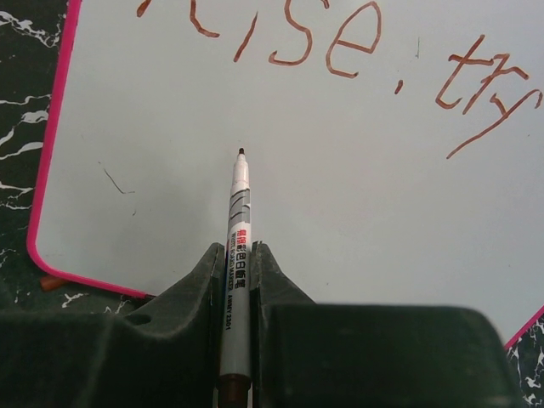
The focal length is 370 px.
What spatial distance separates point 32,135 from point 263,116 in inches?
8.39

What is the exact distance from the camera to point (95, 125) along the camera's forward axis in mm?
211

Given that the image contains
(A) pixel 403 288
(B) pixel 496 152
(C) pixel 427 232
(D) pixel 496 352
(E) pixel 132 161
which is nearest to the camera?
(D) pixel 496 352

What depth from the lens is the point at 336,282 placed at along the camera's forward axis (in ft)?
0.941

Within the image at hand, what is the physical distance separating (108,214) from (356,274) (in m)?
0.184

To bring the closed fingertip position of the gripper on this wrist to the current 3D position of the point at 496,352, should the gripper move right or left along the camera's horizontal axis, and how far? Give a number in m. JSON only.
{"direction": "right", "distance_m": 0.033}

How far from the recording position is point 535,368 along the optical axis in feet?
1.447

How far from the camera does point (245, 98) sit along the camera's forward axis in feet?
0.703

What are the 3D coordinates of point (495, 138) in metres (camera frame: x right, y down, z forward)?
(0.147, -0.043, 0.246)

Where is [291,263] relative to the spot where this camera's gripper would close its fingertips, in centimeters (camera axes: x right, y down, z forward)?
(2.7, 2.5, 12.4)

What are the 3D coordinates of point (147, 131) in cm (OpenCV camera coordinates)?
(-7.4, -4.3, 21.6)

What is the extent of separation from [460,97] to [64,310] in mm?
310

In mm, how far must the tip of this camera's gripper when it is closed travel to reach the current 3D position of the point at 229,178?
95

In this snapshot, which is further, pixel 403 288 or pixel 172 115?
pixel 403 288

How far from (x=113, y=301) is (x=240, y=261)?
7.71 inches

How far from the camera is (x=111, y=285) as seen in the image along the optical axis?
0.265 m

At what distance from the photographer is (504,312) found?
0.325 m

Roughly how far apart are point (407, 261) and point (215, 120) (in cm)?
17.9

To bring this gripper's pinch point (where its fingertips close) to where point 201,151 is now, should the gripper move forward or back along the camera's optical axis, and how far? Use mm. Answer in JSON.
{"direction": "forward", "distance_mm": 77}

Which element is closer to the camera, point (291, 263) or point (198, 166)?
point (198, 166)

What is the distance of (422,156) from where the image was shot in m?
0.245

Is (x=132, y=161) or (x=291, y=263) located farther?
(x=291, y=263)

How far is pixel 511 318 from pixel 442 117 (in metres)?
0.209

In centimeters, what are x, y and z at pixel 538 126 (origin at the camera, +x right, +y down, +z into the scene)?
(17.4, -5.1, 24.5)

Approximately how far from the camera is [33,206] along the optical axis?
0.228 metres

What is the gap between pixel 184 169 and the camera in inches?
9.02

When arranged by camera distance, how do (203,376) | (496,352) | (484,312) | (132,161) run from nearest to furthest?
(496,352), (203,376), (132,161), (484,312)
